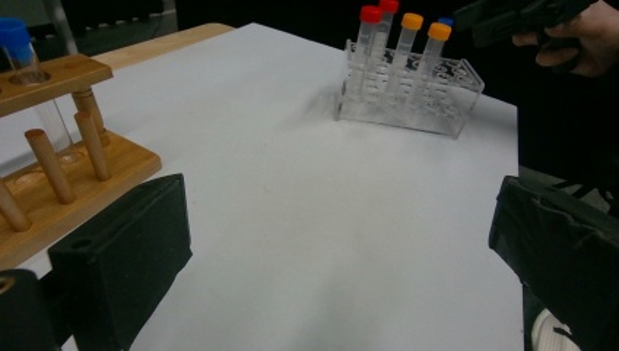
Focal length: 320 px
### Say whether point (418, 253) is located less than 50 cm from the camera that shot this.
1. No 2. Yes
2

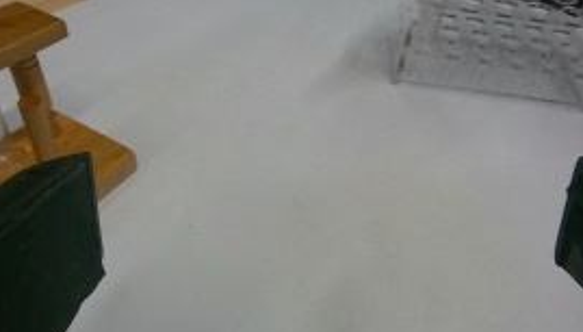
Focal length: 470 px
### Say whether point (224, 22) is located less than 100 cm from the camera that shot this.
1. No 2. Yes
2

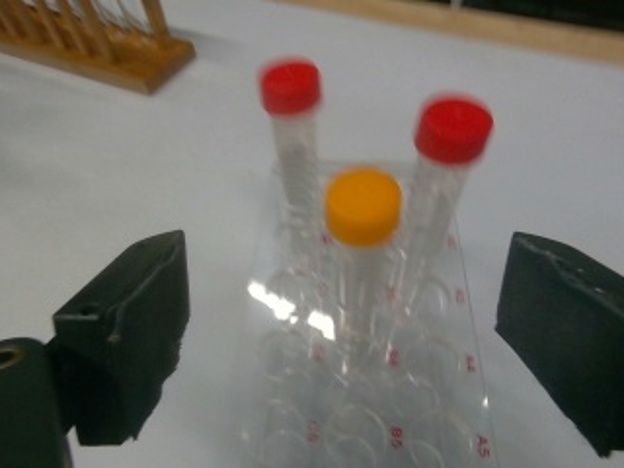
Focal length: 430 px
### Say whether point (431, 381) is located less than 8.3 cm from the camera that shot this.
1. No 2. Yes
1

